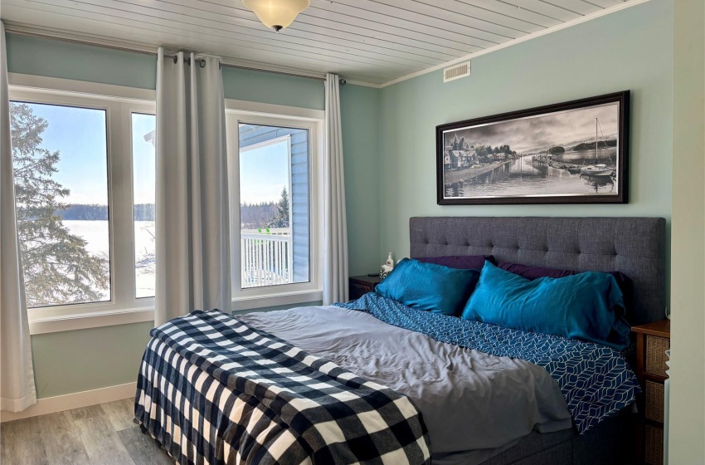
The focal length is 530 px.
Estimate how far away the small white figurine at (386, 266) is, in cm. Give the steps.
Edges: (392, 254), (379, 277)
Actual size: about 23.4 cm
Size in pixels = sqrt((392 - 379)^2 + (277 - 254)^2) = 26 px
Distance from the camera = focal length * actual size / size in pixels = 530 * 23.4 / 26 = 477.0 cm
